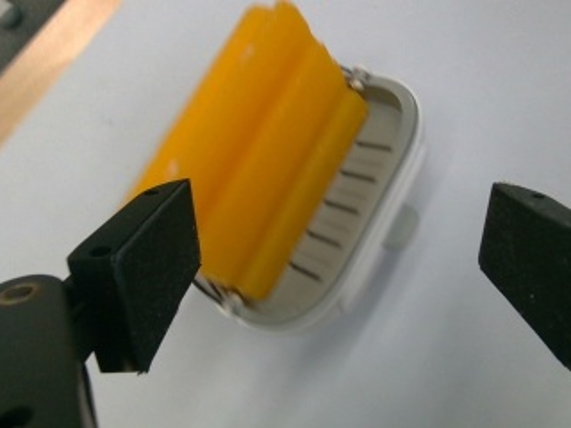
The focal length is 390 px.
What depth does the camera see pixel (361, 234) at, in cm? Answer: About 17.2 cm.
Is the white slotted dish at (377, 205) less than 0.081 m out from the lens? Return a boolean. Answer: false
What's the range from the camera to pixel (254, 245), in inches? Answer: Close to 6.7 in.
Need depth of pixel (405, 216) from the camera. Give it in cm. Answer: 21.2 cm or so.
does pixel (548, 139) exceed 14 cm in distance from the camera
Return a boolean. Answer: true
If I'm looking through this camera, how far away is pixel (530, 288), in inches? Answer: About 3.3 in from the camera.
